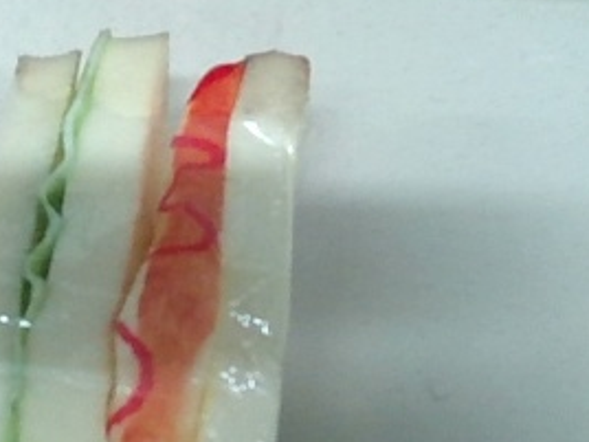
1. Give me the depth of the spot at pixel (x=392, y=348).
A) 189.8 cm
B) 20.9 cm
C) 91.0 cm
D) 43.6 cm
B)
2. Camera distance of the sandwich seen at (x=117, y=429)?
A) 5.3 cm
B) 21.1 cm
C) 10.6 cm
C)
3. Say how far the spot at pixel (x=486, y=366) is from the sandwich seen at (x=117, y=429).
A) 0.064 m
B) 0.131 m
B)
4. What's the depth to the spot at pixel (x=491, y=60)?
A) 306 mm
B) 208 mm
B)
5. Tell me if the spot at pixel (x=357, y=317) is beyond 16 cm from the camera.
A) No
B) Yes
B)
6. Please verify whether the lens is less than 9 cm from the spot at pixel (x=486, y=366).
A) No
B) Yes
A)
